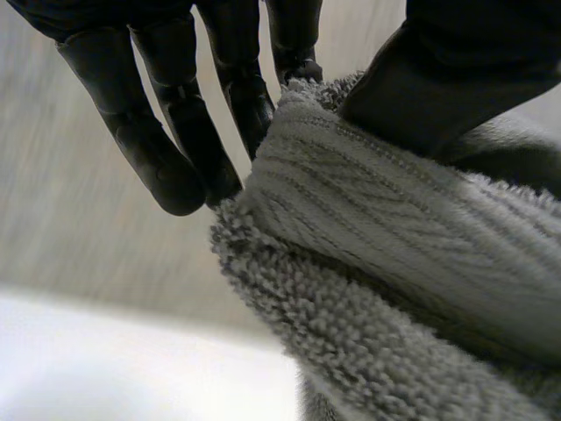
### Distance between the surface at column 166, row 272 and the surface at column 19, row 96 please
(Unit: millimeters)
About 340 mm, straight-line.

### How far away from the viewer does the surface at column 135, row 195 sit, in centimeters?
Looks like 54.5 cm.

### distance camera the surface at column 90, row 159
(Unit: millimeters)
The surface at column 90, row 159 sits about 529 mm away.

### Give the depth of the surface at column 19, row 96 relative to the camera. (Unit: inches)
Somewhere near 19.9 in.

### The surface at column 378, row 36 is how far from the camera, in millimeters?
The camera is 590 mm from the surface at column 378, row 36.

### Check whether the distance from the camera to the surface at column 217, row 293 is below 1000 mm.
Yes.

